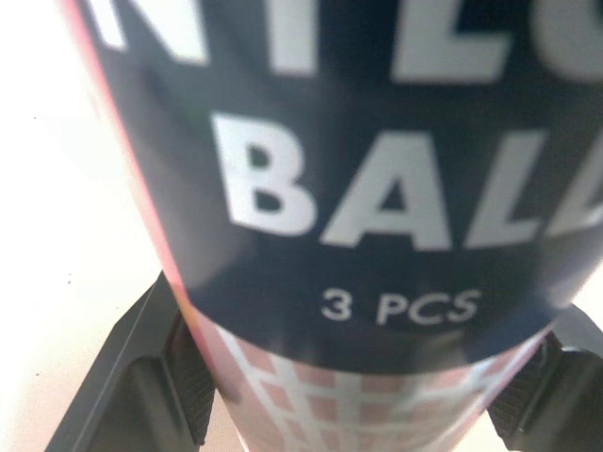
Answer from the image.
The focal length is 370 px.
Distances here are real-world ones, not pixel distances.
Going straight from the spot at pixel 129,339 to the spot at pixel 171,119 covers 39 mm.
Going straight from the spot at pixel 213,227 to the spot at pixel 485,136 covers 43 mm.
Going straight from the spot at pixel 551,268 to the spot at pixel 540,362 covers 16 mm.
